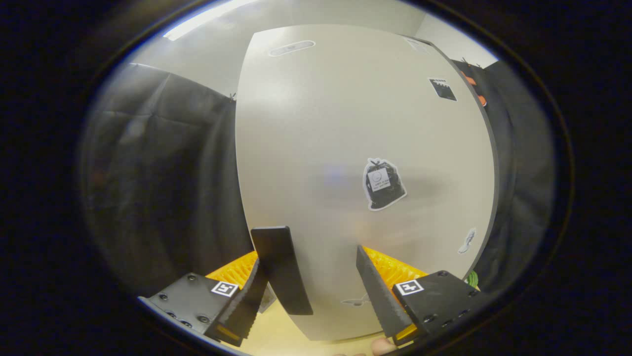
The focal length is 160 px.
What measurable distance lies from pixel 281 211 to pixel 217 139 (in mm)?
822

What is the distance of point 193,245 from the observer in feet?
1.780

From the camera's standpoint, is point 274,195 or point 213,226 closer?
point 274,195

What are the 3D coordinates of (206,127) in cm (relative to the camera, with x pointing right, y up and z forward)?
(-57.8, 33.3, 63.2)

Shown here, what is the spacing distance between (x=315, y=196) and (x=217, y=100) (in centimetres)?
96.7

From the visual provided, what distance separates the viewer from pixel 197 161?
60.6 centimetres

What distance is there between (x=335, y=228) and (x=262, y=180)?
0.080 metres

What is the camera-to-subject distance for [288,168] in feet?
0.449

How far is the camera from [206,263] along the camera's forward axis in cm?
56.5

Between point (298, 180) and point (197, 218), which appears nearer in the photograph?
point (298, 180)

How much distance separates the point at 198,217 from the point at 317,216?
744 millimetres

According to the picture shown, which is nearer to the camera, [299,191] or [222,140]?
[299,191]

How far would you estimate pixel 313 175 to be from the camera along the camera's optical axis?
13.5 cm

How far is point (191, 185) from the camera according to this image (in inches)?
22.85

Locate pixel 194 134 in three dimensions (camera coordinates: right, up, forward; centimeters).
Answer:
(-59.9, 27.7, 56.9)

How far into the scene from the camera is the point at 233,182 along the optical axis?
31.34 inches

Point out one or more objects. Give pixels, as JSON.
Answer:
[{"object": "shoe cabinet", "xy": [365, 163]}]

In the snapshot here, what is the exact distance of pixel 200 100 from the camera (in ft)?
1.782
